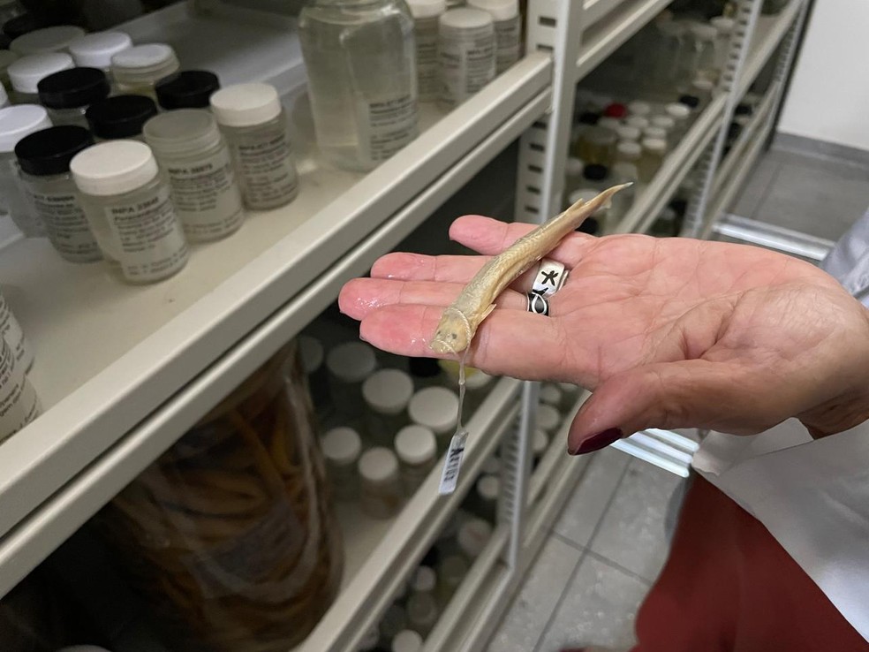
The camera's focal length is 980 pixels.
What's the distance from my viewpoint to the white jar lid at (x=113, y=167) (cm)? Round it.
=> 53 centimeters
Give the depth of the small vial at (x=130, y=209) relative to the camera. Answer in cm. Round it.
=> 54 centimeters
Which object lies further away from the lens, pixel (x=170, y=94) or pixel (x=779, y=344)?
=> pixel (x=170, y=94)
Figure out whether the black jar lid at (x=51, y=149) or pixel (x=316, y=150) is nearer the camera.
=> the black jar lid at (x=51, y=149)
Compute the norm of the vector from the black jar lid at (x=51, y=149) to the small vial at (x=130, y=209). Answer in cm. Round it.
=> 7 centimeters
